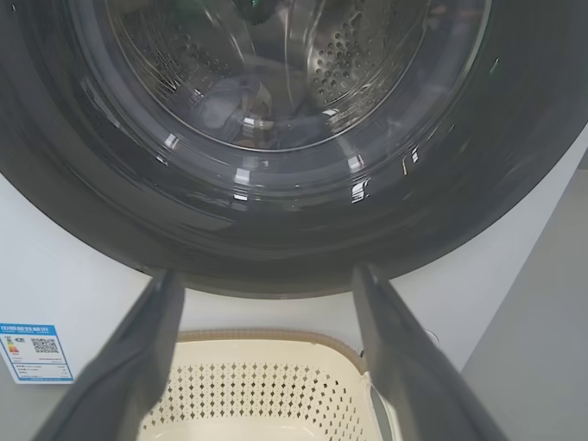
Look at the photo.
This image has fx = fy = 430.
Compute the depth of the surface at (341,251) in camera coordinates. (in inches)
roughly 14.8 in

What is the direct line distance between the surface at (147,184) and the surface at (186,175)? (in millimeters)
roughly 34 mm

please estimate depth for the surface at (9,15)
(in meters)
roughly 0.266 m

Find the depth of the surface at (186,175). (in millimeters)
roughly 360 mm

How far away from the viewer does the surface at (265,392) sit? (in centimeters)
roughly 51.1 cm

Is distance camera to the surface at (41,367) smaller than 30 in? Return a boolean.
true

